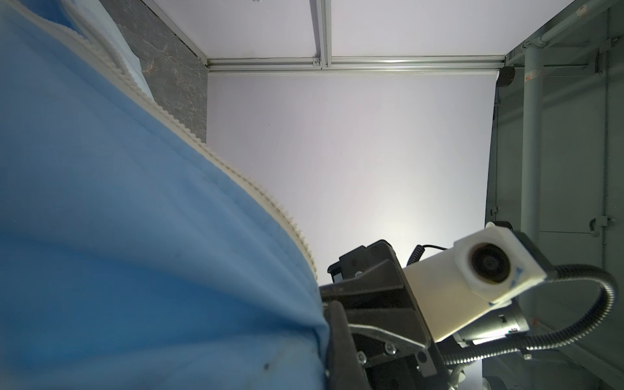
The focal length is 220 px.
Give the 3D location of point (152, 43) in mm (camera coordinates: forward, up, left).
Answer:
(488, 310, 364)

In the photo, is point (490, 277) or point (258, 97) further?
point (258, 97)

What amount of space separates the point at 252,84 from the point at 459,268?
0.796 metres

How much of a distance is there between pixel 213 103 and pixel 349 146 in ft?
1.619

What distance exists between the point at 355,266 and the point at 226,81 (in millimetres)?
794

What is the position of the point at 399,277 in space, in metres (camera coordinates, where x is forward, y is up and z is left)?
(0.129, -0.047, -0.049)

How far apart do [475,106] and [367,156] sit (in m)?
0.366

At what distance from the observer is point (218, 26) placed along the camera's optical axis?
0.589m

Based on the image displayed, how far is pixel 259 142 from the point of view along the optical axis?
0.762 meters

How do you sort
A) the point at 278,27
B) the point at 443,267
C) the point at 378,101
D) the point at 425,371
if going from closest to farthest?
the point at 425,371 → the point at 443,267 → the point at 278,27 → the point at 378,101

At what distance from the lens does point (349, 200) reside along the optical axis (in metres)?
0.759

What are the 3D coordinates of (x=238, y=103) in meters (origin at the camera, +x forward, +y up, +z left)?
(0.758, 0.287, 0.267)

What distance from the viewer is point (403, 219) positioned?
2.462 feet

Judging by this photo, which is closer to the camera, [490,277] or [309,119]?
[490,277]

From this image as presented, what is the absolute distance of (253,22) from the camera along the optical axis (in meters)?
0.569

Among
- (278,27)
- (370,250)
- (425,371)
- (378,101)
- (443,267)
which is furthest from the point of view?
(378,101)

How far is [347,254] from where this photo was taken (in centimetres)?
17.5

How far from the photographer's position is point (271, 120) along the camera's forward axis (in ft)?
2.477

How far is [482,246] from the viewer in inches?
4.73

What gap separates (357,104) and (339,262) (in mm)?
654

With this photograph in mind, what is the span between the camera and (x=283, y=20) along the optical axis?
1.837 feet

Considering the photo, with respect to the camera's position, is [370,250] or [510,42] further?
[510,42]

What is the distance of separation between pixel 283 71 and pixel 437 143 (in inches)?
21.80
